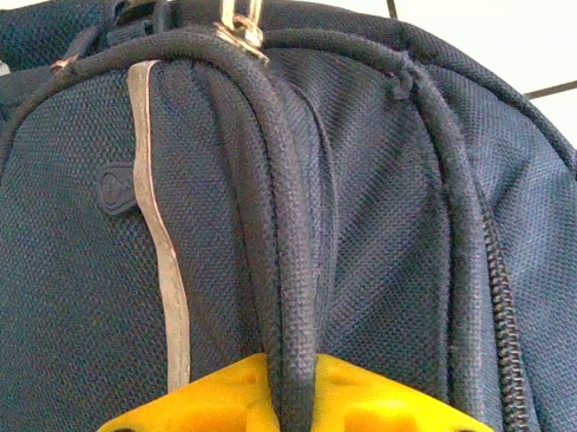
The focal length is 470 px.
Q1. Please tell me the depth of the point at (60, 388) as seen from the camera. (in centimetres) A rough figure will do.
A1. 14 centimetres.

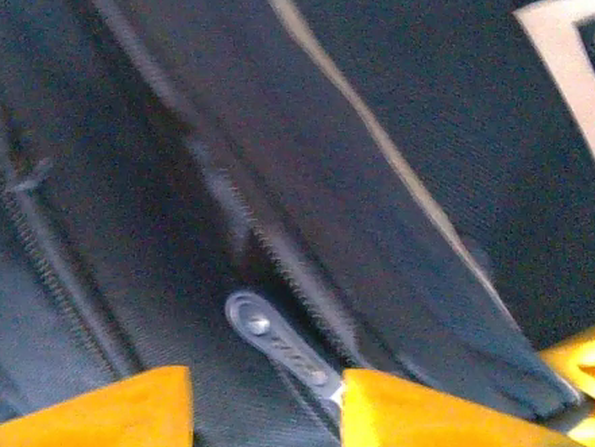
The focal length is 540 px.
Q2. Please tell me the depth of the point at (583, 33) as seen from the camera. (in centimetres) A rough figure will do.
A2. 22 centimetres.

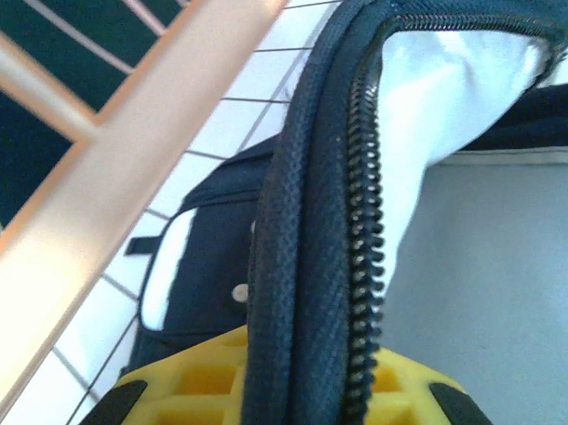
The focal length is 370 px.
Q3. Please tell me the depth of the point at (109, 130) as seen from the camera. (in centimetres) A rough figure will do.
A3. 46 centimetres.

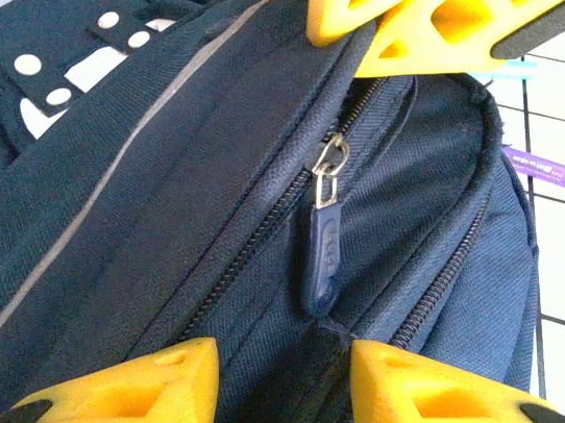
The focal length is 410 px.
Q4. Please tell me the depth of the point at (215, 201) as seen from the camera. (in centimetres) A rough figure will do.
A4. 9 centimetres.

